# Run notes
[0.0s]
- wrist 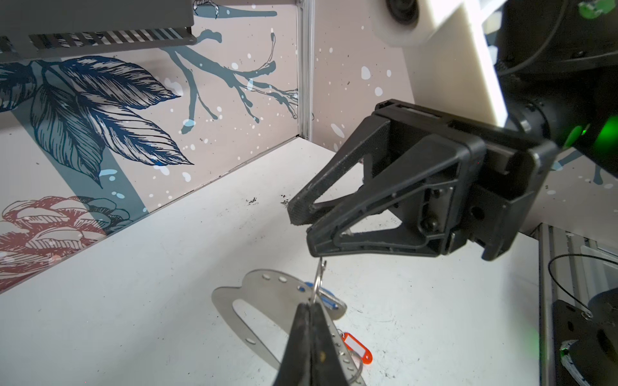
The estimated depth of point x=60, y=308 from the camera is 35.2 cm.
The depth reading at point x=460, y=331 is 33.7 cm.
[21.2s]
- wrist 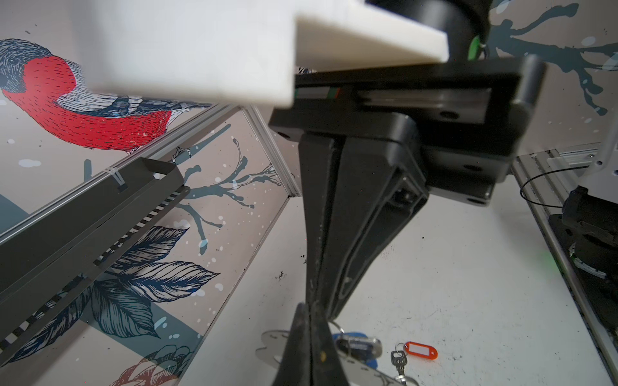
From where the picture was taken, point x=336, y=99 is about 8.9 cm away.
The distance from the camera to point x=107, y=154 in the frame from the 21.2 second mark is 47.6 cm.
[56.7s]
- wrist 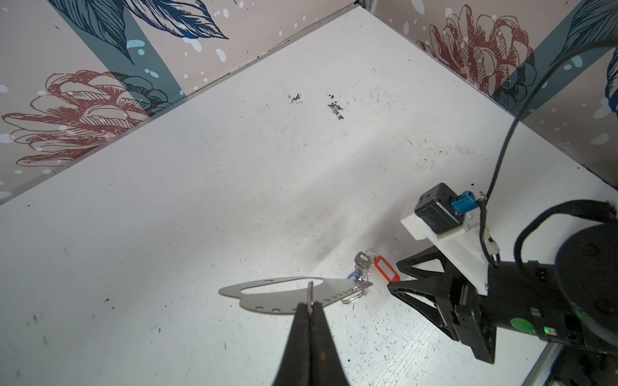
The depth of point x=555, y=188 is 39.9 cm.
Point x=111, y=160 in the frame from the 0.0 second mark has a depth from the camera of 45.7 cm.
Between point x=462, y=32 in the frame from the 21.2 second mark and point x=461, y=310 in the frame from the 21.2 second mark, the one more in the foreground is point x=462, y=32 in the frame from the 21.2 second mark.
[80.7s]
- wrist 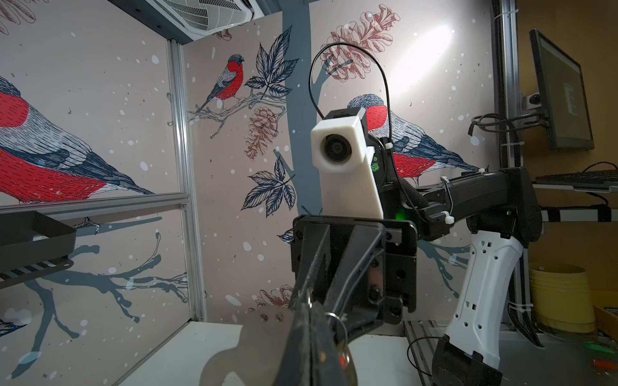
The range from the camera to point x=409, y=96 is 62.9 cm.
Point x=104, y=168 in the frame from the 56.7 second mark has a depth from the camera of 41.3 cm.
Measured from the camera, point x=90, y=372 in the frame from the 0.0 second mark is 29.2 cm away.
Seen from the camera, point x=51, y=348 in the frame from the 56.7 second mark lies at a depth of 30.3 cm.
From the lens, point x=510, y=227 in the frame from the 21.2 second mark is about 45.1 cm away.
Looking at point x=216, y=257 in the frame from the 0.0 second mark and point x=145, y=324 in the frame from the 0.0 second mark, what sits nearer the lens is point x=145, y=324 in the frame from the 0.0 second mark.
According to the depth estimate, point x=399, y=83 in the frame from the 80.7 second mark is 63.1 cm from the camera.
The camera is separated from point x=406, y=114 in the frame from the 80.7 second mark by 63.2 cm.
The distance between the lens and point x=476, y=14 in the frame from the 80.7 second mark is 58.8 cm.
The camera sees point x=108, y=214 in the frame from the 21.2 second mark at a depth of 42.9 cm.
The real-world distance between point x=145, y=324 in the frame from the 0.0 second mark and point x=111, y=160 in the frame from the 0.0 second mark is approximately 32.2 cm.
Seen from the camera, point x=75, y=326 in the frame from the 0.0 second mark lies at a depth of 33.4 cm.
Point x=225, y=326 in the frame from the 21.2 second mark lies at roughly 56.3 cm from the camera.
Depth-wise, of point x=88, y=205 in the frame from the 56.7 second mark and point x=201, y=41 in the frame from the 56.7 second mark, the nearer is point x=88, y=205 in the frame from the 56.7 second mark.
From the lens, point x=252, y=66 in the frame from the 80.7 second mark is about 72.3 cm away.
